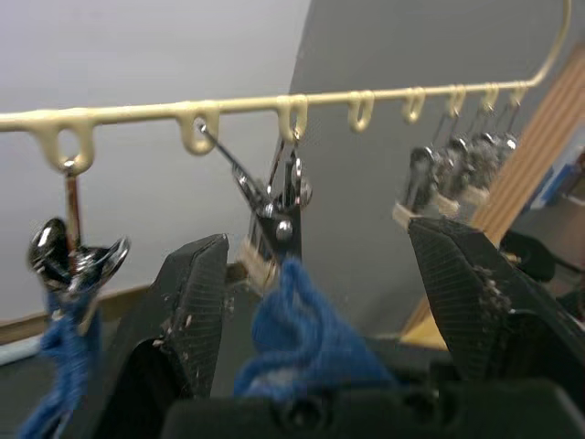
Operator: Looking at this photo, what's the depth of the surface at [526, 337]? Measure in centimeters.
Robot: 6.4 cm
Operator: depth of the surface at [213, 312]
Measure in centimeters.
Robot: 8.9 cm
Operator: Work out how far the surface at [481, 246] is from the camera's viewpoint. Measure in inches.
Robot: 3.2 in
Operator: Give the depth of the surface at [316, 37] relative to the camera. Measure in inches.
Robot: 34.9 in
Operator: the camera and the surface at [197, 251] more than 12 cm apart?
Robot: no
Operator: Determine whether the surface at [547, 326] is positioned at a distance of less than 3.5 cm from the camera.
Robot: no
